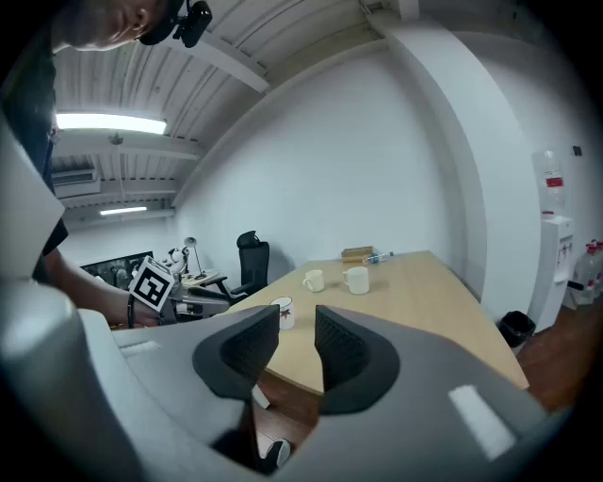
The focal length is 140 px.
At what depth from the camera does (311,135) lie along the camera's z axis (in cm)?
110.4

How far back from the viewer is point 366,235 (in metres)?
1.033

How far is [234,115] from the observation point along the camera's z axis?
144.1 cm

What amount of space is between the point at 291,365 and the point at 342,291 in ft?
1.348

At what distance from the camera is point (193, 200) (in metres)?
2.534

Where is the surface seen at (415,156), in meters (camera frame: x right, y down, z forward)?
(0.802, -0.562, 0.747)

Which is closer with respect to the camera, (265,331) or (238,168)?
(265,331)

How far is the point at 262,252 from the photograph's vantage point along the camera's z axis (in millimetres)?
1335

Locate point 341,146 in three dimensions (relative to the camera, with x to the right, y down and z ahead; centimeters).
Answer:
(33.7, -73.1, 100.1)

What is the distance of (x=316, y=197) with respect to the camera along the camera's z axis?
1.197m

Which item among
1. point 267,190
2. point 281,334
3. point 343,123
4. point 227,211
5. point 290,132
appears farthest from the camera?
point 227,211

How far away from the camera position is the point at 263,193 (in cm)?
149.2

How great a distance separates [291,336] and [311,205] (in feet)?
3.403

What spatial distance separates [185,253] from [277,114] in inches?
76.65

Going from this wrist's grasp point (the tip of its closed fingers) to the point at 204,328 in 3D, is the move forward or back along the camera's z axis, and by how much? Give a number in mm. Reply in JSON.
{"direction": "back", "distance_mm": 45}

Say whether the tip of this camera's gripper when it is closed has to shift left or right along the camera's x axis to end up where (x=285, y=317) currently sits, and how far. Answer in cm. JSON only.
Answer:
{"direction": "left", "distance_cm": 4.0}

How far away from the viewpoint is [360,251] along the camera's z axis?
99.5 centimetres

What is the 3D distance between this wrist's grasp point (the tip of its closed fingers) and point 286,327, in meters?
0.414

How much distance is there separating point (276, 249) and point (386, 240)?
1067mm

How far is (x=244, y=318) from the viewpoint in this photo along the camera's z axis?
79 millimetres

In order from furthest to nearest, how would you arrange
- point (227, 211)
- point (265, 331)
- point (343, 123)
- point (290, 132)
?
point (227, 211) → point (290, 132) → point (343, 123) → point (265, 331)

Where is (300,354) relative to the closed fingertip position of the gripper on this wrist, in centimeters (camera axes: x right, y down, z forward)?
(0.9, 25.5, 20.6)

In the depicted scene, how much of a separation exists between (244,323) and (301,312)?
0.514 metres

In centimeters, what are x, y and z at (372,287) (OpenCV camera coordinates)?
(32.7, 22.4, 57.6)

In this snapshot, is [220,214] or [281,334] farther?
[220,214]

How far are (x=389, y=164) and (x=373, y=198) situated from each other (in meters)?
0.276

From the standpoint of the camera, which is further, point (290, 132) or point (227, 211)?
point (227, 211)
